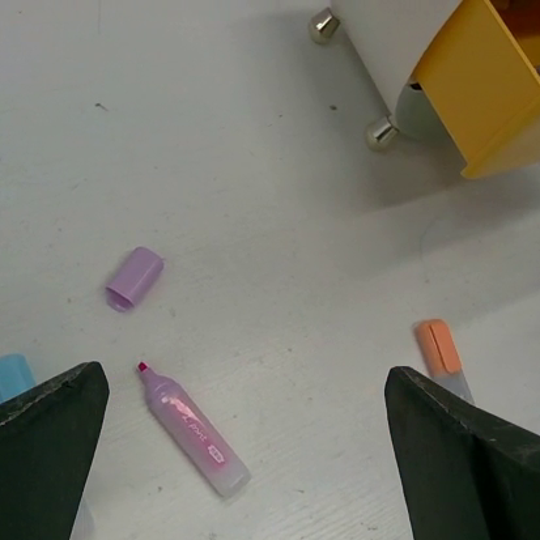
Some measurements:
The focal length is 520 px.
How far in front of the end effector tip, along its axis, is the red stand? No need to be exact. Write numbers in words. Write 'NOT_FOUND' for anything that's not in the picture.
NOT_FOUND

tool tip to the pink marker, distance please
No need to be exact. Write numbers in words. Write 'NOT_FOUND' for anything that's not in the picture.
one hundred ninety millimetres

